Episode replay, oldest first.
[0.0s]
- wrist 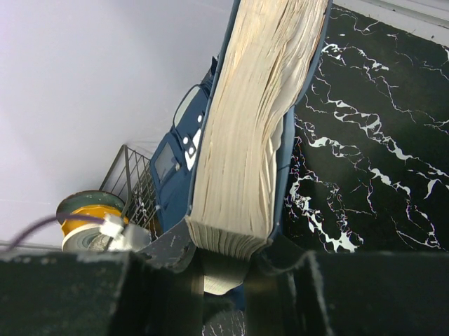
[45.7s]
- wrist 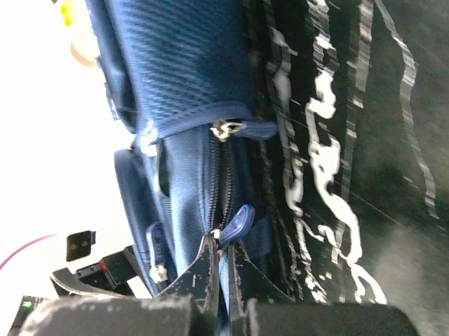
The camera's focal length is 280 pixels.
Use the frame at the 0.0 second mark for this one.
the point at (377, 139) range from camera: 0.347 m
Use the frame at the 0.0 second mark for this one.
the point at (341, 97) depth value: 0.405 m
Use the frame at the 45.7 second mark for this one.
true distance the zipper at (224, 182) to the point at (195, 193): 0.015 m
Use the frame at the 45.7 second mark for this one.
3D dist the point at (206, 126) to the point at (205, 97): 0.013 m
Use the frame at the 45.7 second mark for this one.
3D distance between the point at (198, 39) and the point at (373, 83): 0.071 m
